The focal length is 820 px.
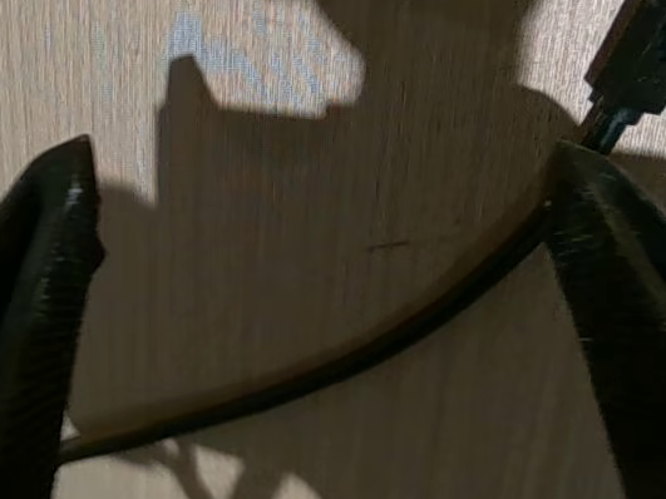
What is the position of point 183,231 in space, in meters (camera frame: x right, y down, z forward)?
(-0.039, -0.005, 0.209)

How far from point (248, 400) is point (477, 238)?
0.257ft

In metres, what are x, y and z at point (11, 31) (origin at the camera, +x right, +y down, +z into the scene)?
(-0.086, -0.058, 0.207)

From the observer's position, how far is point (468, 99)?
17.0 centimetres

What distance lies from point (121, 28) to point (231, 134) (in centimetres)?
3.9

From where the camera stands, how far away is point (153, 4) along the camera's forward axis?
0.19 metres

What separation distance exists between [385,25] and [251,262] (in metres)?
0.07

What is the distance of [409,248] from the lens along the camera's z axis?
187 millimetres

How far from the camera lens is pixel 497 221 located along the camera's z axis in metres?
0.18

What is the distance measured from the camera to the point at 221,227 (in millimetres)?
204

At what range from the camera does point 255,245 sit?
0.20m

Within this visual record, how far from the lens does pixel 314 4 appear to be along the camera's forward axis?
0.17m

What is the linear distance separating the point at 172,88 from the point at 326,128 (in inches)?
1.62

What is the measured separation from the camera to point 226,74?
0.620ft

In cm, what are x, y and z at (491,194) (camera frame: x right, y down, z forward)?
(3.3, -1.2, 17.6)

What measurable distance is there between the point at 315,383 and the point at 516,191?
0.230 feet

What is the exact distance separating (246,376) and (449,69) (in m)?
0.10

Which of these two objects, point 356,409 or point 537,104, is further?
point 356,409

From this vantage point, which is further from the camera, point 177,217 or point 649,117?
point 177,217

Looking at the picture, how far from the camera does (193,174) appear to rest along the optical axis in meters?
0.20
